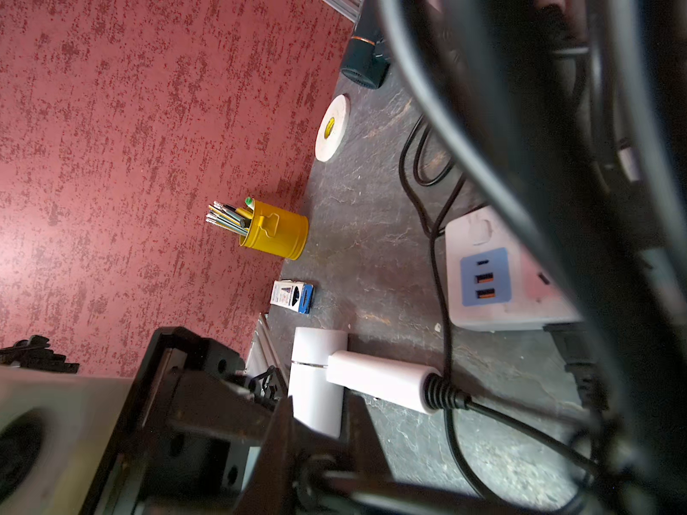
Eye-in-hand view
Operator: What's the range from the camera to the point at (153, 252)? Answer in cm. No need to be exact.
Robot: 60 centimetres.
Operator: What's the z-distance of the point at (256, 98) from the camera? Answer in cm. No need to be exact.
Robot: 63 centimetres.
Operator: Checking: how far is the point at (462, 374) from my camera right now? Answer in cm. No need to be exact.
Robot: 24 centimetres.
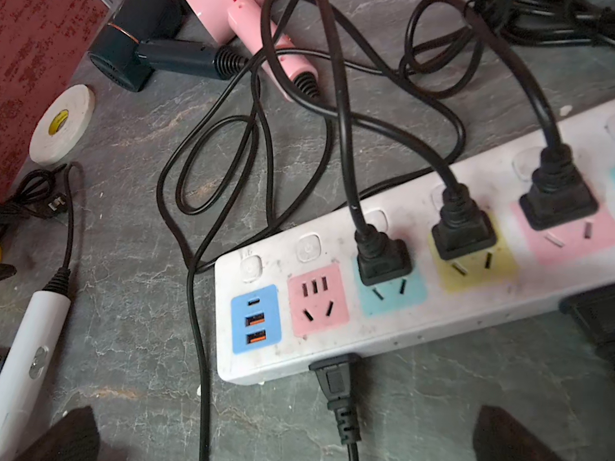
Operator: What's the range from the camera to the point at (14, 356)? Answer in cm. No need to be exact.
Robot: 31 centimetres.
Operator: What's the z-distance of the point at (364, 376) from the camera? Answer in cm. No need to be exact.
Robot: 22 centimetres.
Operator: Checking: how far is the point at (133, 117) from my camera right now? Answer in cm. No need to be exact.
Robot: 45 centimetres.
